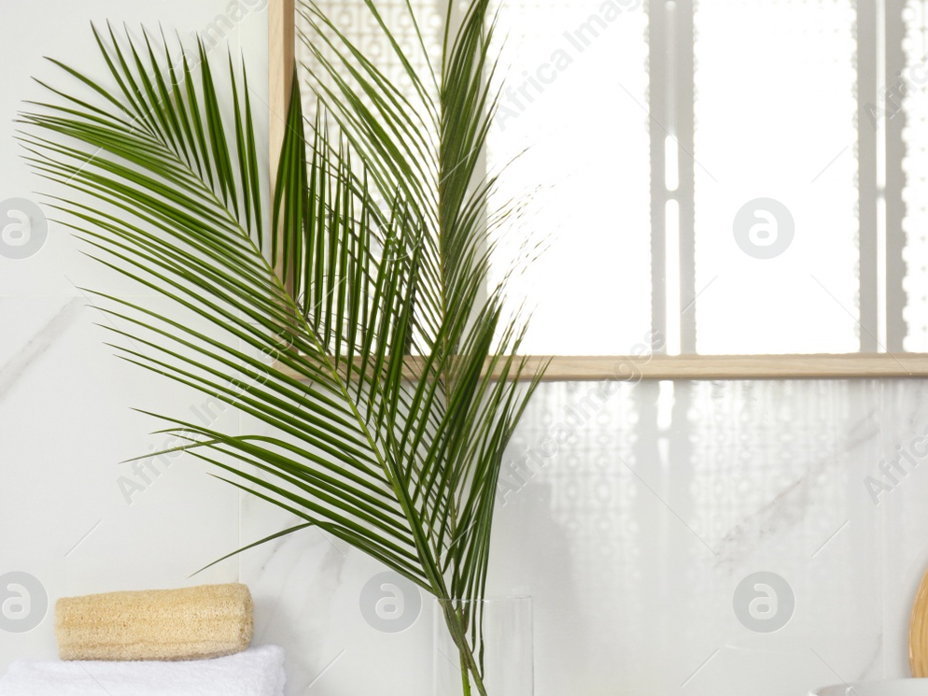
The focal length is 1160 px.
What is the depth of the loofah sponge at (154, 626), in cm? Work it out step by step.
Edges: (55, 632), (253, 618)
True span ≈ 18.4 cm
Span in the image = √((253 - 55)² + (632 - 618)²) = 198 px
Distance from the camera = focal length × true span / span in the image = 1160 × 18.4 / 198 = 107.8 cm
